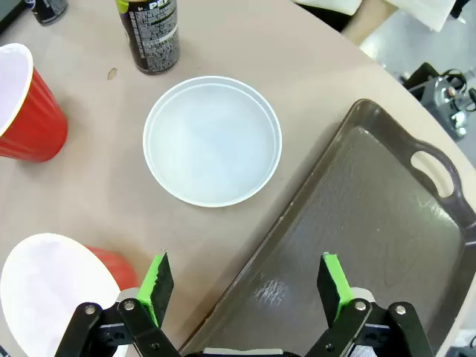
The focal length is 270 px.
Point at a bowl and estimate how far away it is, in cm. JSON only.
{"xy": [213, 142], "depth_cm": 25.9}
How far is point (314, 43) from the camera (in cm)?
29.8
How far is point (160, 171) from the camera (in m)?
0.223
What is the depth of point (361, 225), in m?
0.262
